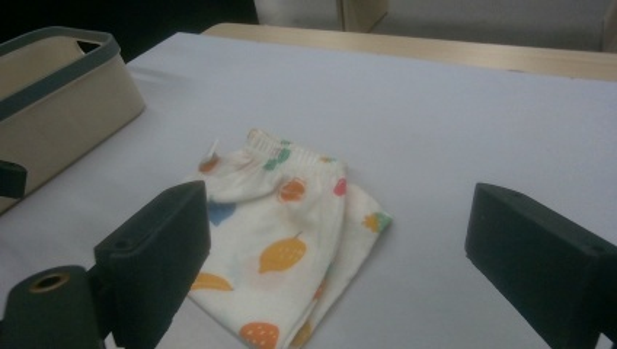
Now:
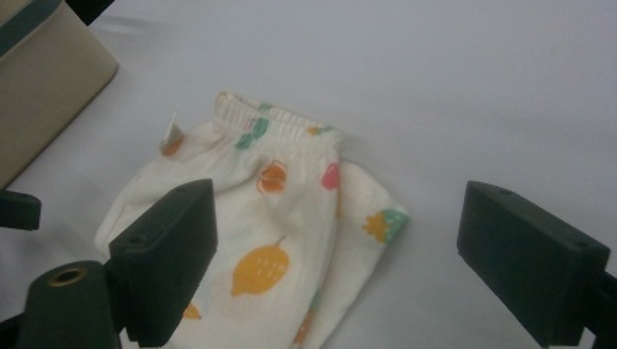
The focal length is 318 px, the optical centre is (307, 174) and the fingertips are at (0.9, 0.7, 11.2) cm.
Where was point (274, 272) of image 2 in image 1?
[294, 256]
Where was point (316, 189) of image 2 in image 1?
[329, 196]
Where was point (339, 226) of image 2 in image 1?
[345, 222]
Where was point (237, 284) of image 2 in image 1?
[264, 265]
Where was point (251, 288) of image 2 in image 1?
[275, 267]
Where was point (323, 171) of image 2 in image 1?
[334, 184]
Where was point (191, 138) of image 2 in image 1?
[225, 160]
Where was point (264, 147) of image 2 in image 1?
[286, 169]
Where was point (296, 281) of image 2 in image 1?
[312, 261]
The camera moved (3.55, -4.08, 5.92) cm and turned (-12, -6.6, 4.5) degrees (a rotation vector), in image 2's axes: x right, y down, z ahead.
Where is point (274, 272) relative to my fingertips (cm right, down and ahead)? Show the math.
Match in image 1: (294, 256)
Lens distortion: small
With the camera's turn undone = (294, 256) rotated by (12, 6.6, -4.5) degrees = (334, 187)
Disparity in y = 187 - 272 = -85 px
Pixels from centre = 187 - 174 = 13 px
Depth = (focal length * move down - pixels from centre * move ahead) / disparity = (318 * (-4.08) - 13 * 5.92) / (-85) = (-1297.44 - 76.96) / (-85) = -1374.4 / (-85) = 16.2 cm
Right of the camera = (x - centre x) * depth / focal length = (274 - 307) * 16.2 / 318 = -1.7 cm
Down from the camera = (y - centre y) * depth / focal length = (272 - 174) * 16.2 / 318 = 5.0 cm
From the fingertips = (right, down, depth) - fingertips = (-1.7, 5.0, 16.2) - (0.9, 0.7, 11.2) = (-2.6, 4.3, 5.0) cm
Between the fingers? no
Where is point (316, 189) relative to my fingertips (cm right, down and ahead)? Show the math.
Match in image 1: (329, 196)
Lens distortion: small
With the camera's turn undone = (329, 196) rotated by (12, 6.6, -4.5) degrees = (366, 126)
Disparity in y = 126 - 189 = -63 px
Pixels from centre = 126 - 174 = -48 px
Depth = (focal length * move down - pixels from centre * move ahead) / disparity = (318 * (-4.08) - (-48) * 5.92) / (-63) = (-1297.44 - (-284.16)) / (-63) = -1013.28 / (-63) = 16.1 cm
Right of the camera = (x - centre x) * depth / focal length = (316 - 307) * 16.1 / 318 = 0.5 cm
Down from the camera = (y - centre y) * depth / focal length = (189 - 174) * 16.1 / 318 = 0.8 cm
From the fingertips = (right, down, depth) - fingertips = (0.5, 0.8, 16.1) - (0.9, 0.7, 11.2) = (-0.4, 0.1, 4.9) cm
Between the fingers? no
